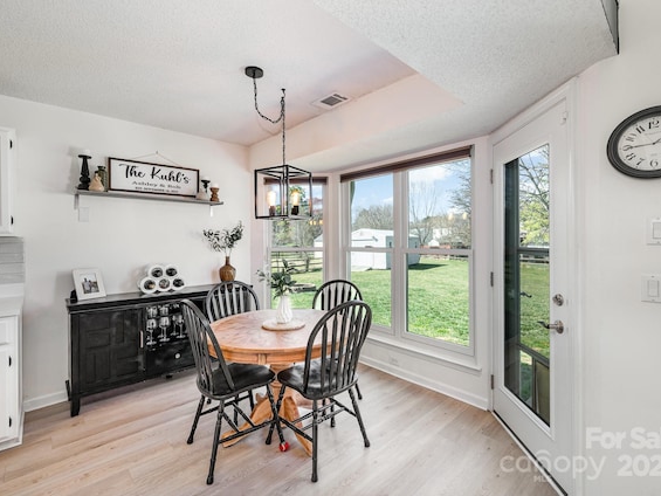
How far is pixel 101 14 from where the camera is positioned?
5.60 feet

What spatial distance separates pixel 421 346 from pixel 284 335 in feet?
5.34

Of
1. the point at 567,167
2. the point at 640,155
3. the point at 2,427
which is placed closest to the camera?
the point at 640,155

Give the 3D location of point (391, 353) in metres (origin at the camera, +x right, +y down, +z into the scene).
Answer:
(0.64, 1.10, 3.41)

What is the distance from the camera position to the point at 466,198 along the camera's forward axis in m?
2.94

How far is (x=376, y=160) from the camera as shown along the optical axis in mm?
3435

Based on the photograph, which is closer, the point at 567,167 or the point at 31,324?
the point at 567,167

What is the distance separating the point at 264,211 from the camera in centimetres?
394

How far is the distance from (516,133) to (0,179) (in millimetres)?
3682

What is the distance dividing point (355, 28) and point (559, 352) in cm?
196

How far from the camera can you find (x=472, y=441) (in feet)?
7.29

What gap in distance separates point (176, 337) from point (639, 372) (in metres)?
3.30

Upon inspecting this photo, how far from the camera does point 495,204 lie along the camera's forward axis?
2.51 meters

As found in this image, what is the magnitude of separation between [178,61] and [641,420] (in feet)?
10.3

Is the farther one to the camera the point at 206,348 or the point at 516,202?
the point at 516,202

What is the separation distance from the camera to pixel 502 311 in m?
2.46

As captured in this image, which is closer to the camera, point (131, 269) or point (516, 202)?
point (516, 202)

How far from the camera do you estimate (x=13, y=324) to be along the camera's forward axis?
7.13 feet

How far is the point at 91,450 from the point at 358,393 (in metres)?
1.92

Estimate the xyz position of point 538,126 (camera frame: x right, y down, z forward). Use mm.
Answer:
(1267, -736, 1981)

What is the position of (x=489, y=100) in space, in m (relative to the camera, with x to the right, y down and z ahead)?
(0.98, -0.91, 2.00)

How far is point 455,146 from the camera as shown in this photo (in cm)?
288

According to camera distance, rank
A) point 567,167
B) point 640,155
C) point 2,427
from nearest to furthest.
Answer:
1. point 640,155
2. point 567,167
3. point 2,427
